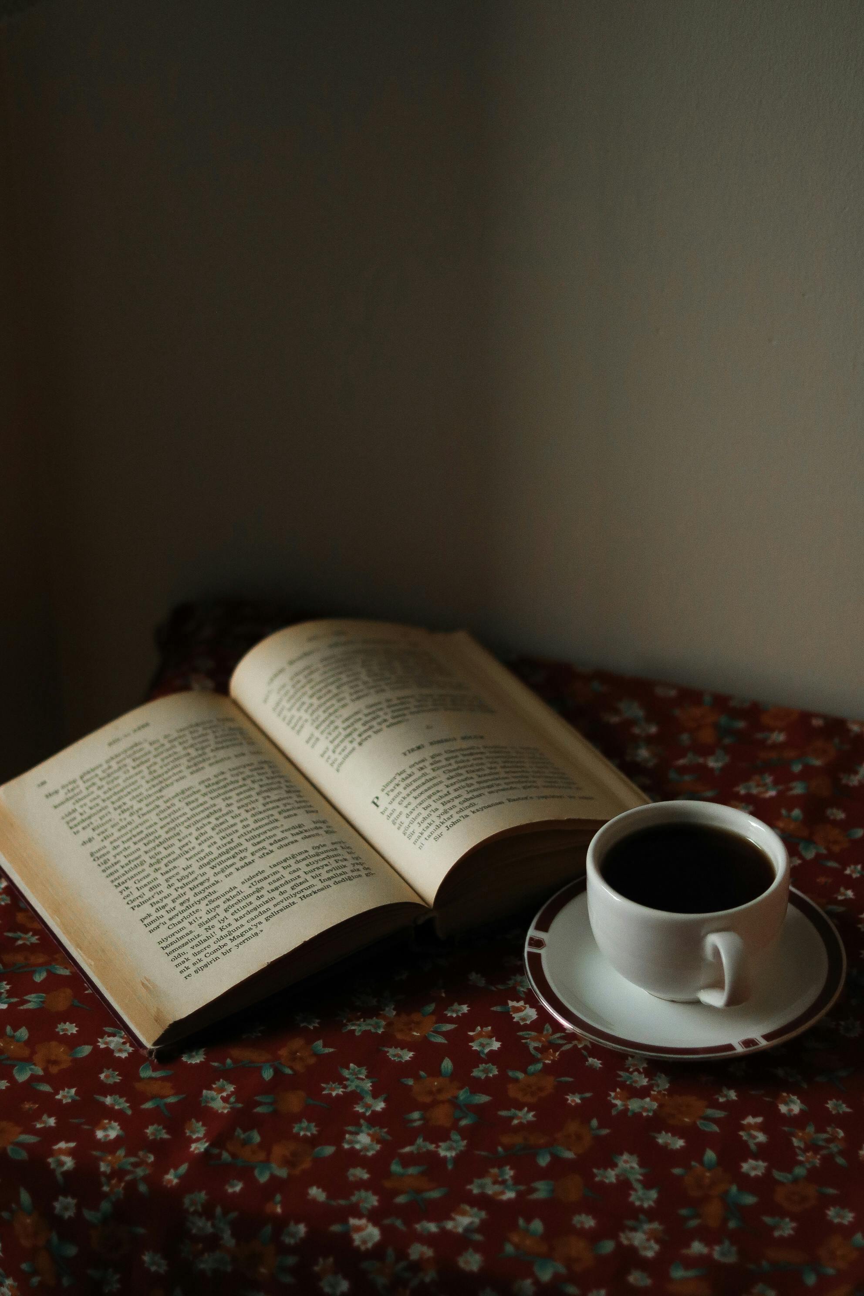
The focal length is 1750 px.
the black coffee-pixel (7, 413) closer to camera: black coffee
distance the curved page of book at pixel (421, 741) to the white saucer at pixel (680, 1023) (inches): 8.9
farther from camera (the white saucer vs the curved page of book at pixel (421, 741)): curved page of book
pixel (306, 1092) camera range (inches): 30.3
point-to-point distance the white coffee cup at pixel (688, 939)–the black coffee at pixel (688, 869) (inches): 2.0
